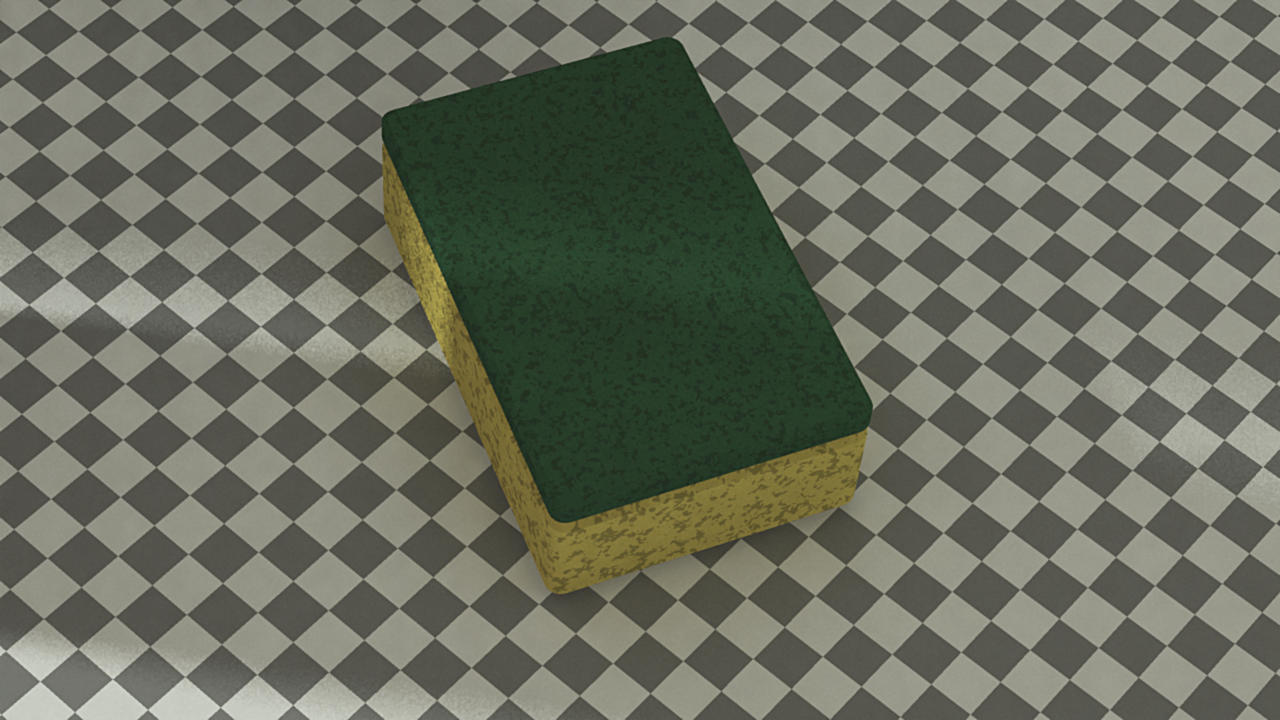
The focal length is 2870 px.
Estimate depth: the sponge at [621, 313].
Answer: Approx. 47 centimetres.
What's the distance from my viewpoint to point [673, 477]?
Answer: Approx. 45 centimetres.
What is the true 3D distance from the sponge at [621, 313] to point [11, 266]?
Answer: Approx. 11 centimetres.
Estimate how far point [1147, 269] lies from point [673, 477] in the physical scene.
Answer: Approx. 11 centimetres.
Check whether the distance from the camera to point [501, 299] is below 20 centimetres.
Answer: No.
